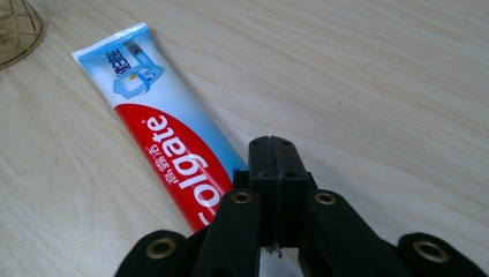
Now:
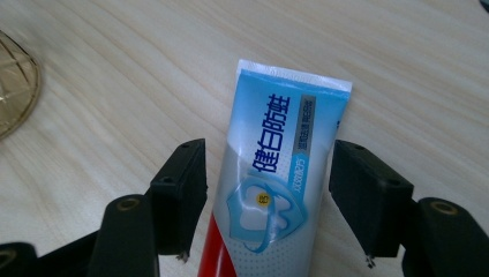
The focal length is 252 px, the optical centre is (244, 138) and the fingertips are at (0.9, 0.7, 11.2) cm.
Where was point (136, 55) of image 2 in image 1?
[113, 17]
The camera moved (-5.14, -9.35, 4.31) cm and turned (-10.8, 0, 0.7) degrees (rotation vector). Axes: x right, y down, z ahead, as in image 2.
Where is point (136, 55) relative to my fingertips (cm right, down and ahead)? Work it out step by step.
Match in image 1: (113, 17)
Lens distortion: small
Without the rotation = (113, 17) rotated by (10.8, 0, -0.7) degrees = (95, -46)
Disparity in y = -46 - 55 = -101 px
Pixels from centre = -46 - 138 = -184 px
Depth = (focal length * move down - pixels from centre * move ahead) / disparity = (252 * (-9.35) - (-184) * 4.31) / (-101) = (-2356.2 - (-793.04)) / (-101) = -1563.16 / (-101) = 15.5 cm
Right of the camera = (x - centre x) * depth / focal length = (136 - 244) * 15.5 / 252 = -6.6 cm
Down from the camera = (y - centre y) * depth / focal length = (55 - 138) * 15.5 / 252 = -5.1 cm
Offset = (right, down, depth) - fingertips = (-6.6, -5.1, 15.5) - (0.9, 0.7, 11.2) = (-7.5, -5.8, 4.3) cm
Between the fingers? no
